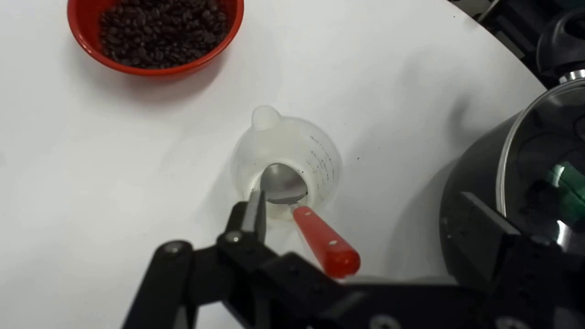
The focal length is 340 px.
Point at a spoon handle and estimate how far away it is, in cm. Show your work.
Position in the image: (320, 238)
Edge pixels: (311, 249), (337, 233)
Size in pixels = √((337 - 311)² + (249 - 233)²) = 31 px
True size ≈ 1.7 cm
Depth = focal length · true size / size in pixels = 340 · 1.7 / 31 = 18.6 cm
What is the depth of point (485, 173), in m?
0.249
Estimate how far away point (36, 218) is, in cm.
30.2
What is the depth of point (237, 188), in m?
0.318
